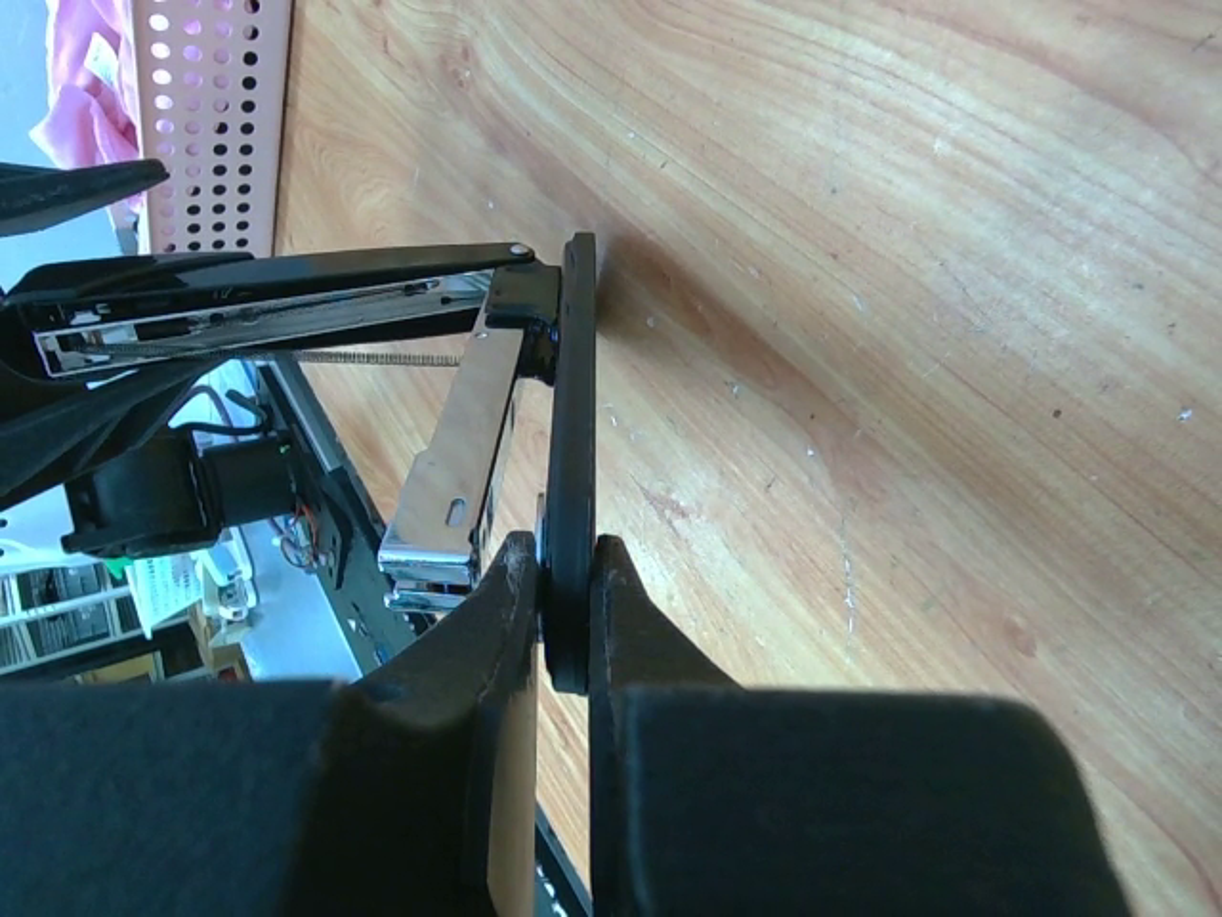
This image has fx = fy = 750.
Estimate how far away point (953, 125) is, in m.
0.150
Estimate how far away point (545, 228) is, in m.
0.270
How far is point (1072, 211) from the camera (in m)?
0.136
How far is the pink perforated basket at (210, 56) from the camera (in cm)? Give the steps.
Actual size ≈ 8.0 cm
Opposite edges: (140, 127), (281, 127)
Size in pixels = 281 - 140 = 141 px
Depth = focal length × actual size / size in pixels = 750 × 8.0 / 141 = 42.6 cm
